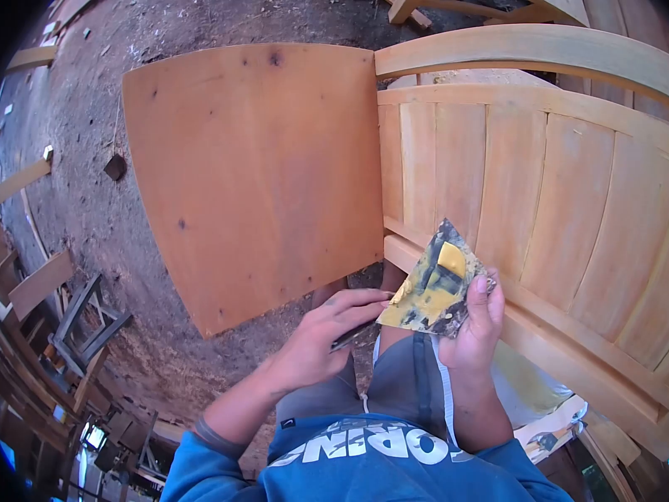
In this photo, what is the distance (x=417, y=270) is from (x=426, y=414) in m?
0.346

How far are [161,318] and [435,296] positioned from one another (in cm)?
149.1

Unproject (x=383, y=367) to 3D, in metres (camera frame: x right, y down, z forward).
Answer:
(0.101, 0.245, 0.500)

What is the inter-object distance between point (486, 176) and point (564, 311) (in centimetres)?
18.4

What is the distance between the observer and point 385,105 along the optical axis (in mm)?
366

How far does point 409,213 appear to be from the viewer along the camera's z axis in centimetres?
41.1

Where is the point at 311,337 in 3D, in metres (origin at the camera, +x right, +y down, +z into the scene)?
(-0.023, 0.085, 0.245)

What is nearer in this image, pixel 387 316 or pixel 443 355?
pixel 387 316

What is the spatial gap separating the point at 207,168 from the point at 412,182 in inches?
11.88

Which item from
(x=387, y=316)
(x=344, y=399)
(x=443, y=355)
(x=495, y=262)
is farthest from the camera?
(x=344, y=399)

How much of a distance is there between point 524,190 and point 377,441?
0.309 m

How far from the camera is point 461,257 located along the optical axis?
0.714ft

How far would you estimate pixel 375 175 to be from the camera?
1.439 ft

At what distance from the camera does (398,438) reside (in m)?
0.219

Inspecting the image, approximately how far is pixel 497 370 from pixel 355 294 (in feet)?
2.090

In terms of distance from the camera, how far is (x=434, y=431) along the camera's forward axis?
0.361 m

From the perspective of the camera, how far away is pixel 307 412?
40.6cm

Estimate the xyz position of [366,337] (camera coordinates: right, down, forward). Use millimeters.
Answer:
(164, 447, 1278)

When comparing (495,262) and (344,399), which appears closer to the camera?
(495,262)

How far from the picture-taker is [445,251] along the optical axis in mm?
212

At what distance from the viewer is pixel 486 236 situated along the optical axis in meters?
0.282

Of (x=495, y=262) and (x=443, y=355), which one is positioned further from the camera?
(x=495, y=262)

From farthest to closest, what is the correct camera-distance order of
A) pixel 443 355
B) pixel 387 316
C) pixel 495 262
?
pixel 495 262
pixel 443 355
pixel 387 316
